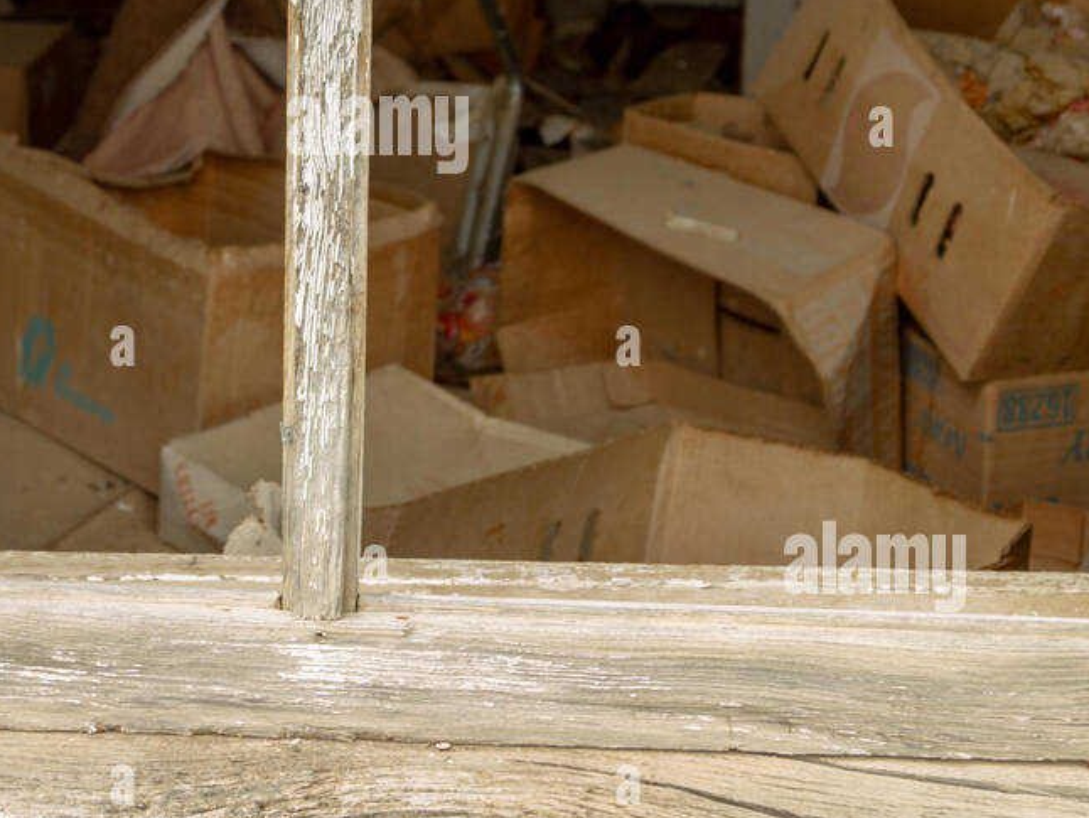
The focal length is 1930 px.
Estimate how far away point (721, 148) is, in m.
3.586
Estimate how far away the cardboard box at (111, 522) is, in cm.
293.6
